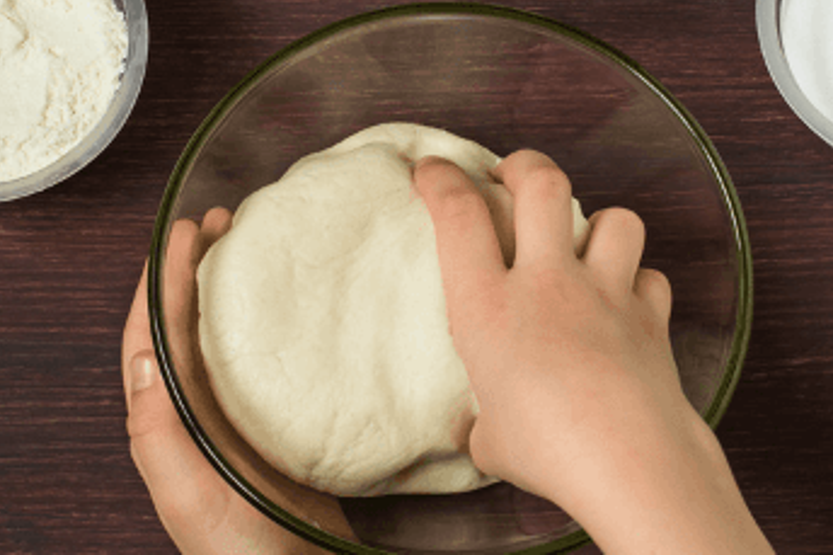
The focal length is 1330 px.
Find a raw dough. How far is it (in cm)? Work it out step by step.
Pixel: (349, 318)
Opposite edges: (340, 493), (359, 134)
Apparent size = sqrt((359 - 340)^2 + (493 - 134)^2) = 360 px
True size ≈ 10.7 cm
Distance = focal length * true size / apparent size = 1330 * 10.7 / 360 = 39.5 cm
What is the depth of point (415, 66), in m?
0.432
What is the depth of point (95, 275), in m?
0.455
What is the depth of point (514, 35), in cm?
42.5
